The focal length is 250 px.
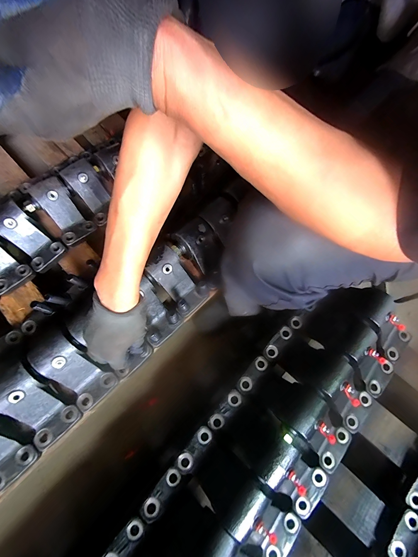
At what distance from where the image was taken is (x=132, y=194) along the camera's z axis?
31.3 cm

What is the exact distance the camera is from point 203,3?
0.711 ft

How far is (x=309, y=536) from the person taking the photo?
0.43 m

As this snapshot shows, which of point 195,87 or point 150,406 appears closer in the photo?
point 195,87

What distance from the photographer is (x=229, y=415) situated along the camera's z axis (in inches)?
18.38

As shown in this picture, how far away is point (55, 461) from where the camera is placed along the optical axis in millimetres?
545

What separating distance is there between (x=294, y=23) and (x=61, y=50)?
0.770 feet

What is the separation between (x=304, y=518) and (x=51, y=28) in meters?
0.64

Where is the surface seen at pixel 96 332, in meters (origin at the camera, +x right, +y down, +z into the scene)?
(-0.162, 0.078, 0.364)

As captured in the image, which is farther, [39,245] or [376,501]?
[39,245]

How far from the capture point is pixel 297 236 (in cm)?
23.8

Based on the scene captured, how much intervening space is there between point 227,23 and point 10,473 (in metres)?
0.68

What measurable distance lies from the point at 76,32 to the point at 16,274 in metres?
0.57

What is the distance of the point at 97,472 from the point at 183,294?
0.42 metres

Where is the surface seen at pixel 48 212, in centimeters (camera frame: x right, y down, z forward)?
(-35.6, -14.6, 56.0)

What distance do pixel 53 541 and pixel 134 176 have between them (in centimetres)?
70.1

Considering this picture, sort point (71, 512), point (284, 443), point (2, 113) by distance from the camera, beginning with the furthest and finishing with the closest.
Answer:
point (71, 512), point (284, 443), point (2, 113)

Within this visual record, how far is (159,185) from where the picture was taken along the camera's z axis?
32.1cm

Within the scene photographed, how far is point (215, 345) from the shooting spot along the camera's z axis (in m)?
0.63

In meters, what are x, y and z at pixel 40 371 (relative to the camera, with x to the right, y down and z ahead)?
(-0.290, 0.161, 0.434)

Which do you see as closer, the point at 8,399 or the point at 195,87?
the point at 195,87

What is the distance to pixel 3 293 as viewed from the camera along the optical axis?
53.7 cm

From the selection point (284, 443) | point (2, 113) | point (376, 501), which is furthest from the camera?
point (376, 501)
